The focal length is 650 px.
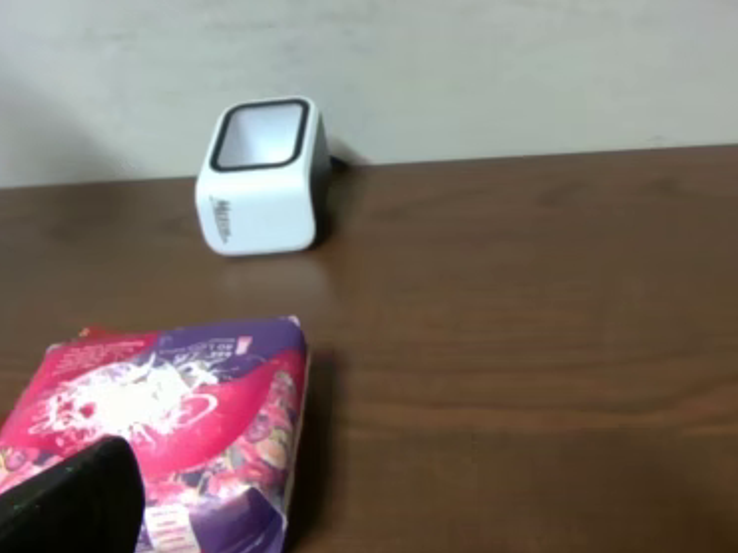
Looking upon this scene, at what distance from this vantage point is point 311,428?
345mm

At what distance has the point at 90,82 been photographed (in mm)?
636

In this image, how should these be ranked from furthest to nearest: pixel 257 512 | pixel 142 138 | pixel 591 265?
1. pixel 142 138
2. pixel 591 265
3. pixel 257 512

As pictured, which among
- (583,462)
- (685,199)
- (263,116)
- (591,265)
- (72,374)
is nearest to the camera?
(583,462)

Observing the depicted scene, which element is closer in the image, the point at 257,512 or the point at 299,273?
the point at 257,512

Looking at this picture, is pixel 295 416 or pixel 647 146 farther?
pixel 647 146

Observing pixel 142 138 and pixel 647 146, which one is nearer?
pixel 647 146

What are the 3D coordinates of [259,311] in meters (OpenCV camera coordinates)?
(-0.071, 0.023, 0.447)

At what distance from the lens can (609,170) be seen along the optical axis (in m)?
0.534

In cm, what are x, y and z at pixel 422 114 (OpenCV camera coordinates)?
(5.0, -14.8, 58.2)

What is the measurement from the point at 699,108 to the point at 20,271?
583mm

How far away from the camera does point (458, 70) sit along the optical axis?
0.553 meters

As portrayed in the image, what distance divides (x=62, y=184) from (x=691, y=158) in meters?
0.622

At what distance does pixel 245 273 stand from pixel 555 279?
0.742 feet

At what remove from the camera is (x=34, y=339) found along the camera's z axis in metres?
0.466

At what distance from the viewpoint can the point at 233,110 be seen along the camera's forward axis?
53.9 centimetres

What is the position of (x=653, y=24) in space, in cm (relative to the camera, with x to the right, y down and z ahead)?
(23.3, -20.7, 49.7)

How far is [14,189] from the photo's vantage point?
72.0 cm

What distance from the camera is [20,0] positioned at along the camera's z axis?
606 mm

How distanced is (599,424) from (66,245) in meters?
0.471

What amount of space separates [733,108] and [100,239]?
0.558 m

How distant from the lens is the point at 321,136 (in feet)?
1.727

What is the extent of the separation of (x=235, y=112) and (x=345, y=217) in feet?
0.400
